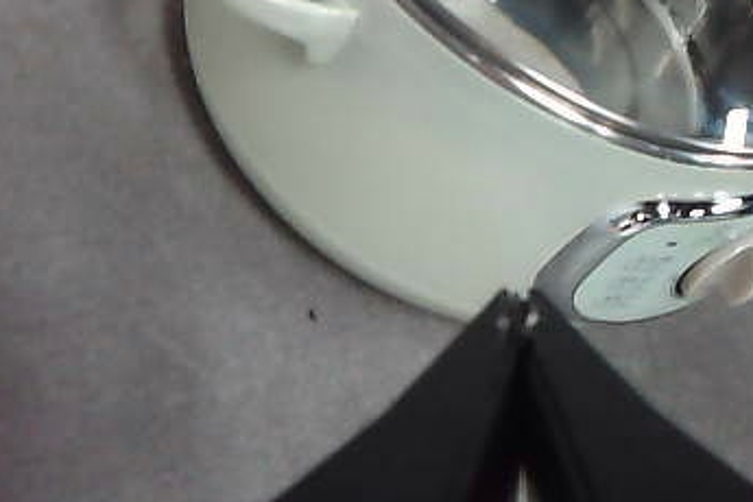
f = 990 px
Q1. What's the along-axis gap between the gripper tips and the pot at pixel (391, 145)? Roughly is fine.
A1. 16 centimeters forward.

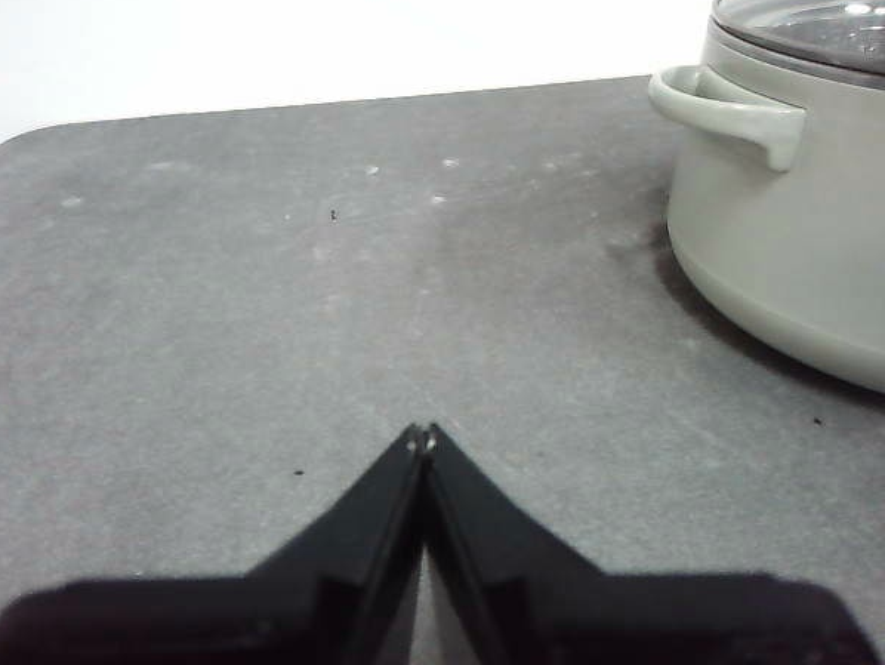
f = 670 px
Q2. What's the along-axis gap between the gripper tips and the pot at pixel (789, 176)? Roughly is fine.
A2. 15 centimeters forward.

